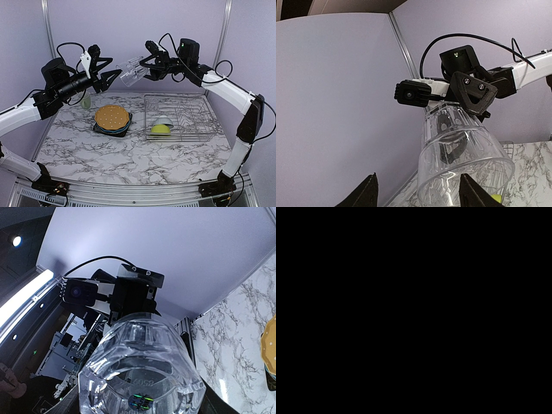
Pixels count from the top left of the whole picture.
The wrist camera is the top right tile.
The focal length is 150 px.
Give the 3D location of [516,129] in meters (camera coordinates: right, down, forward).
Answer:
(0.538, 0.121, 0.650)

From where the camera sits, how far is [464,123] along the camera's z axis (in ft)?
0.447

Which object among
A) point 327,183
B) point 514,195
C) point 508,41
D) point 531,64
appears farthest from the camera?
point 508,41

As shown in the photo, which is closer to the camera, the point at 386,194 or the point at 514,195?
the point at 514,195

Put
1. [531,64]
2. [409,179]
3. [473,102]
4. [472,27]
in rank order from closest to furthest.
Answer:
[473,102], [531,64], [472,27], [409,179]

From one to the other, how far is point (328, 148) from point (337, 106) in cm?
17.2

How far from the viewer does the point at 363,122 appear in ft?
2.001

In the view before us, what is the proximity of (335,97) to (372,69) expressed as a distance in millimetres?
239

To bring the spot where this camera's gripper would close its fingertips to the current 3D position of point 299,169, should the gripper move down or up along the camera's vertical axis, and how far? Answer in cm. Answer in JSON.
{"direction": "down", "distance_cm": 17.0}

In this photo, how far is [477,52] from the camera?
25.03 inches

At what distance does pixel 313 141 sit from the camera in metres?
0.432

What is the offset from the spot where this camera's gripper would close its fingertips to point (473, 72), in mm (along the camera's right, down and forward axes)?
(113, -121, 180)

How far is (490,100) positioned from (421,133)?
73.3cm

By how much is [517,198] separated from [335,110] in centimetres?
77.0

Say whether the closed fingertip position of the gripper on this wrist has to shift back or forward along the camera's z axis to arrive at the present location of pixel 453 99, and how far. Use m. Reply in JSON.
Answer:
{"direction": "forward", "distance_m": 0.114}

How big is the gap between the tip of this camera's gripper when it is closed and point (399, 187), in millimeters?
709

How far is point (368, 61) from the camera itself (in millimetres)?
666

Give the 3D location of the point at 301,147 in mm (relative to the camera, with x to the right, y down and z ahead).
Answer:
(-411, 145, 392)

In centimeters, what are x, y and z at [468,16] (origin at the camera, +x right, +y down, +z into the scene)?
(25.3, -43.8, 58.7)

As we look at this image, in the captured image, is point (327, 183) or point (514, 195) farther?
point (327, 183)

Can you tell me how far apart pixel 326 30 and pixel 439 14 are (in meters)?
0.565

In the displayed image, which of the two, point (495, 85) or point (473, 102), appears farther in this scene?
point (495, 85)

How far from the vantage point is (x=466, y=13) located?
0.585m

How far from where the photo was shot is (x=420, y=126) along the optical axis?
885 mm

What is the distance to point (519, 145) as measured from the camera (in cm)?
61.2

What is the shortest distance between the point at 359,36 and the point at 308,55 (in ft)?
0.915

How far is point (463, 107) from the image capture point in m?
0.164
